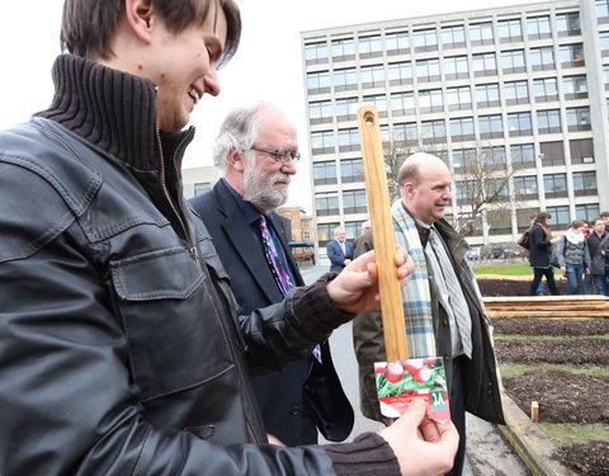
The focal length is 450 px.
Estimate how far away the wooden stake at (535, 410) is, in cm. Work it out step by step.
Opposite edges: (534, 400), (535, 422)
Real size ≈ 18.3 cm
Size in pixels = √((535 − 534)² + (422 − 400)²) = 22 px
Depth = focal length × real size / size in pixels = 450 × 18.3 / 22 = 374.3 cm
